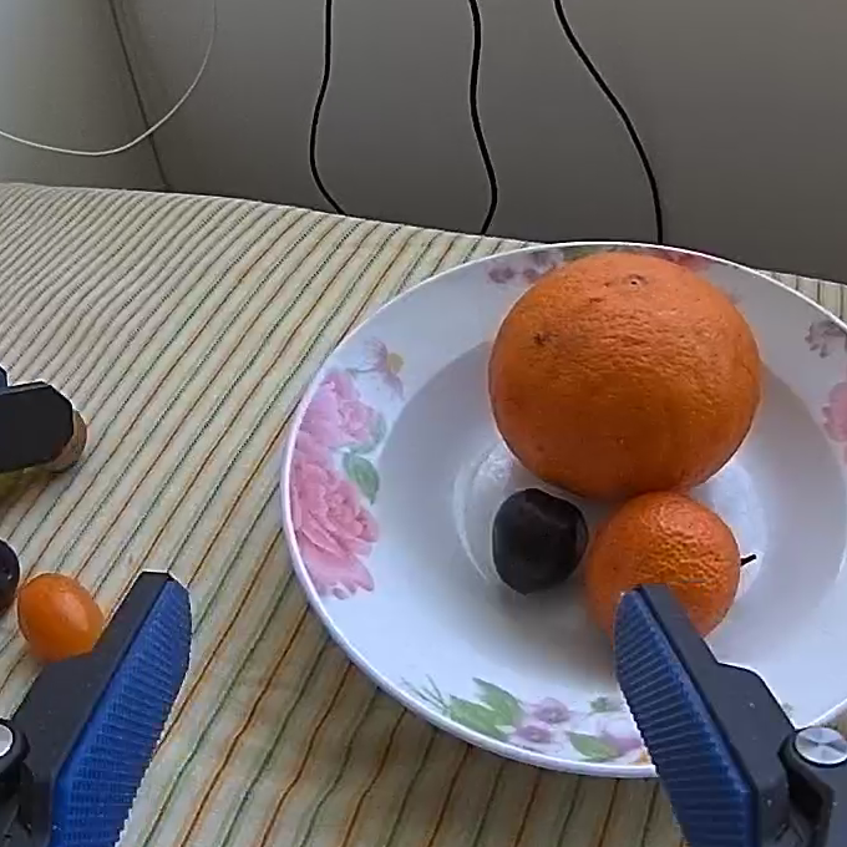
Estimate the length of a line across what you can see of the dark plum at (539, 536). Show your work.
Actual size ≈ 2.7 cm
Opposite edges: (539, 488), (539, 594)
Apparent size = 594 - 488 = 106 px
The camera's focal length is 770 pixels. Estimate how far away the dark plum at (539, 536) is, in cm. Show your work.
Depth = focal length · actual size / apparent size = 770 · 2.7 / 106 = 19.6 cm
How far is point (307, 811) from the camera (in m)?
0.158
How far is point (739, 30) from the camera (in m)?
0.350
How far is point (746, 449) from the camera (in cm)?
21.1
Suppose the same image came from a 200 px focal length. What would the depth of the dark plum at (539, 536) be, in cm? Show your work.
Depth = focal length · actual size / apparent size = 200 · 2.7 / 106 = 5.1 cm
